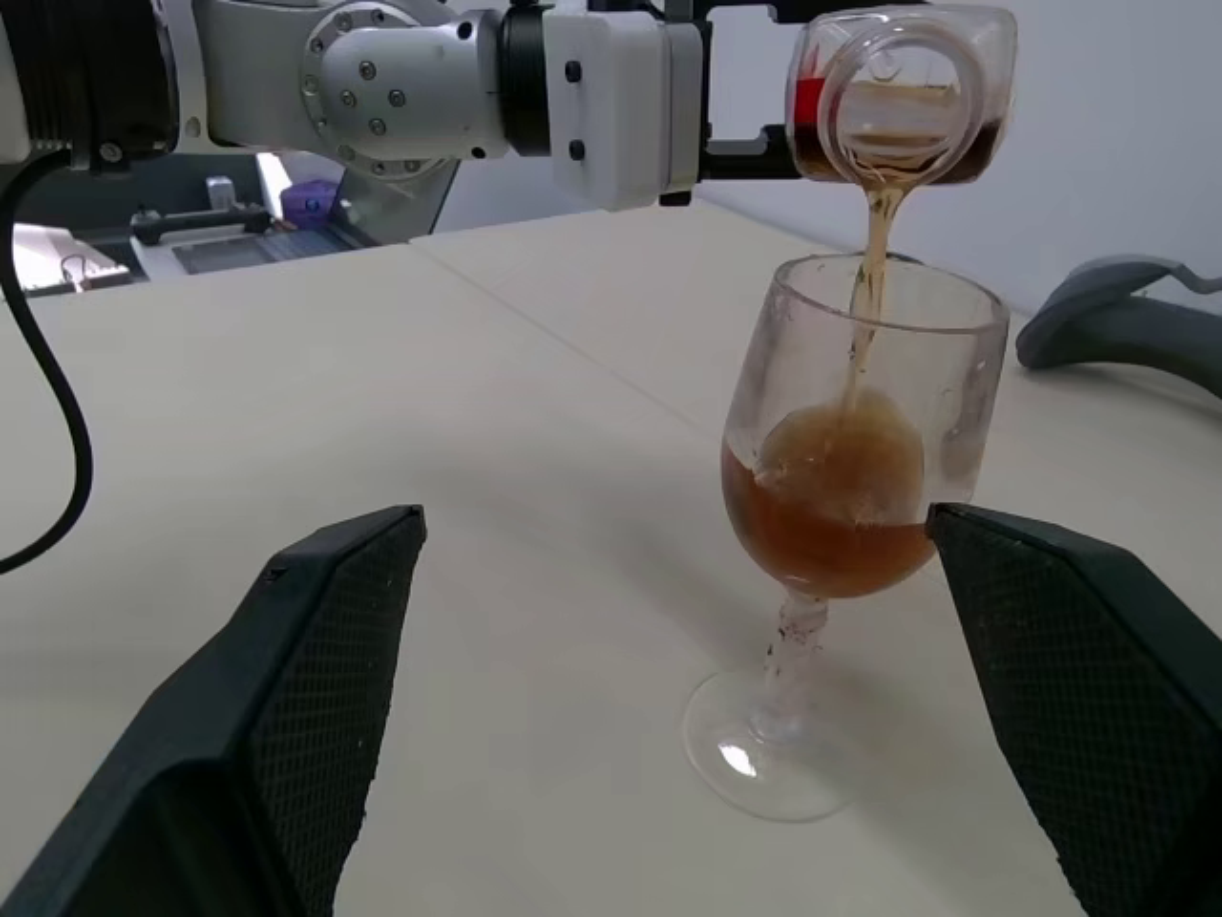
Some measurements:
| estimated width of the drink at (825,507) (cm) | 5.2 |
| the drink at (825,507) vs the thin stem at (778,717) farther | thin stem |
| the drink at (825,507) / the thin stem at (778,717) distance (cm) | 12.9 |
